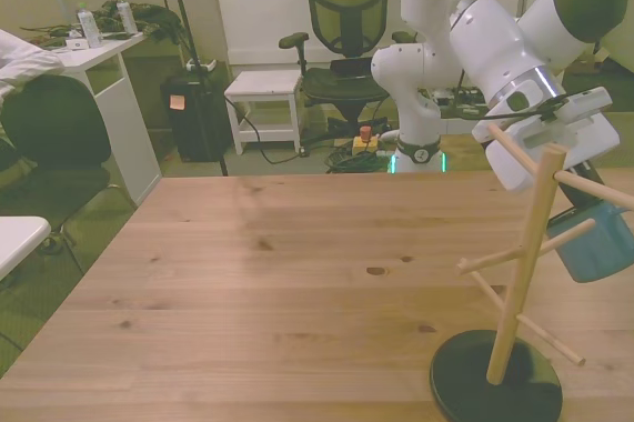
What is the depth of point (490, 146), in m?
0.527
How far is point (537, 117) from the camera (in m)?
0.528
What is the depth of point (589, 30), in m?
0.539
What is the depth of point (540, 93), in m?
0.526
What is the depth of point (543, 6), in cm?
56.1
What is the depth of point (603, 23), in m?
0.528
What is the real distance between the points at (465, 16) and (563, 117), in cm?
18.2
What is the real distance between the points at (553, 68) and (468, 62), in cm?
12.5
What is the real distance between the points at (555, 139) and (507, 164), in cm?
8.2
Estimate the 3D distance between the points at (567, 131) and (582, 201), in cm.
9.0
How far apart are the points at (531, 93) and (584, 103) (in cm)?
11.0
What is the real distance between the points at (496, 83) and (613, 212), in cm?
21.0
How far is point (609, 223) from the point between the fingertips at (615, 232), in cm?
1.8
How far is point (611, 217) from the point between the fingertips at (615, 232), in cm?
2.2
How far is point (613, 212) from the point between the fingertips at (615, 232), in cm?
2.5
